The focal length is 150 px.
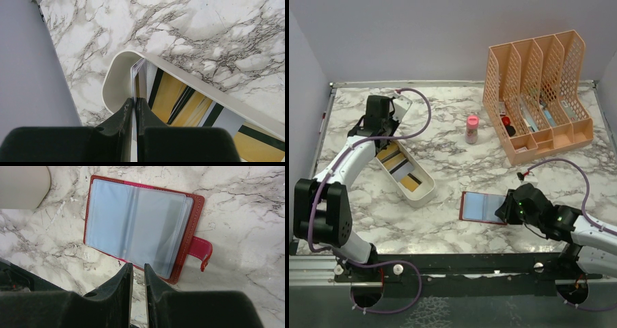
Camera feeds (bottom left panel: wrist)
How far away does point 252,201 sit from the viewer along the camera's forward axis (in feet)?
0.428

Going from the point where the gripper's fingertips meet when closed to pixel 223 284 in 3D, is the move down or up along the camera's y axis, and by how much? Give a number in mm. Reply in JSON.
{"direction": "down", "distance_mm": 20}

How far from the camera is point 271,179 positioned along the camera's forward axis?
12.2 cm

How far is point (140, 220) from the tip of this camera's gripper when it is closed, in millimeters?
58

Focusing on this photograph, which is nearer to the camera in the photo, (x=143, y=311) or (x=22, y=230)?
(x=143, y=311)

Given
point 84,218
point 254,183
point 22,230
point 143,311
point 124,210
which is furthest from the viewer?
point 22,230

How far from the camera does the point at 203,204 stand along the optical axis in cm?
14.6

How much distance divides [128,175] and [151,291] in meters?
0.156

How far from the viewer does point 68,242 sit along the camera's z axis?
0.849 feet

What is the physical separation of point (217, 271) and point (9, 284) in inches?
18.78

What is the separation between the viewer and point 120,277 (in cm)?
10.4

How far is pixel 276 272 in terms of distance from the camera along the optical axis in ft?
0.432

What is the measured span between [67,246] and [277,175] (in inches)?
11.50

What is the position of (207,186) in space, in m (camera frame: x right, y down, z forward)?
(0.064, -0.061, 0.145)

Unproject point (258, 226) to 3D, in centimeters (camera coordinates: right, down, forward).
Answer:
(10.5, -1.9, 13.2)

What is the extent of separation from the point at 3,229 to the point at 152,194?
0.419 metres

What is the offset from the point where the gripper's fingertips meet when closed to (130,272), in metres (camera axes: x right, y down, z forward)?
(-0.006, 0.002, -0.024)

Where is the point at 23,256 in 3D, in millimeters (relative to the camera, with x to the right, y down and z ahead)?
(-291, 21, 348)

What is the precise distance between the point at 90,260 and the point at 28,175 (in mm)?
156

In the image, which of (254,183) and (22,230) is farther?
(22,230)

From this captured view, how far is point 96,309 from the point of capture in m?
0.047

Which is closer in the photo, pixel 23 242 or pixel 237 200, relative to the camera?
pixel 237 200

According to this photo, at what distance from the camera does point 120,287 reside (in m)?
0.085

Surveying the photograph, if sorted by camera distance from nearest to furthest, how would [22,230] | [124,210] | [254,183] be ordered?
1. [254,183]
2. [124,210]
3. [22,230]

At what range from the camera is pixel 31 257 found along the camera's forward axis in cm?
33.0

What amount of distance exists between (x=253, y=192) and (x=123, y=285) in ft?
0.454

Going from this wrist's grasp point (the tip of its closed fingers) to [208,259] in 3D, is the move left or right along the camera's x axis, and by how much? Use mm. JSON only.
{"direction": "right", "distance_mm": 74}
